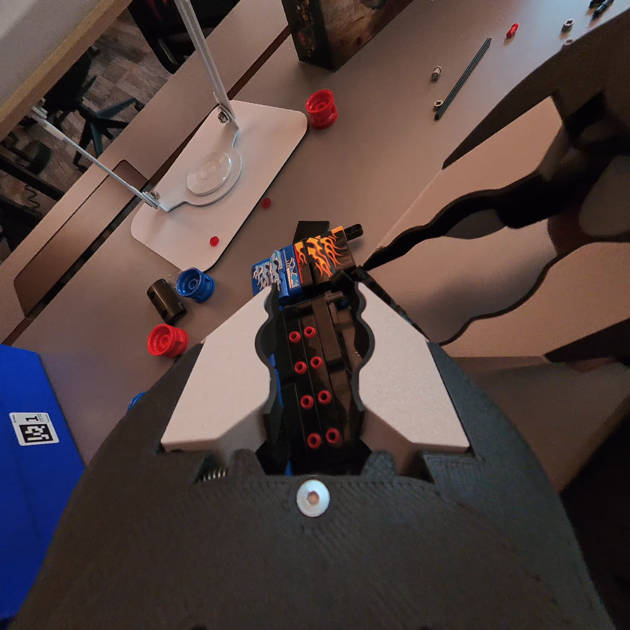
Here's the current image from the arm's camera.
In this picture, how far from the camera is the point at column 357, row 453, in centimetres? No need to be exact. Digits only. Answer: 11
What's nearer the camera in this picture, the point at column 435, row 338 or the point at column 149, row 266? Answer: point at column 435, row 338
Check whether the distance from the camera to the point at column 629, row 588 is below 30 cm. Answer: Yes.
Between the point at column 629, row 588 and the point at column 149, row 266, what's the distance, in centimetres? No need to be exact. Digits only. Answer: 43
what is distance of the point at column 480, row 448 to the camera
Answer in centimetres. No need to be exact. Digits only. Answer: 6
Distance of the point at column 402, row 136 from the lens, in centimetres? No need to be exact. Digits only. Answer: 25
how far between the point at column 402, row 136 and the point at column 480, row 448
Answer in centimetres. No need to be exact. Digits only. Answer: 28
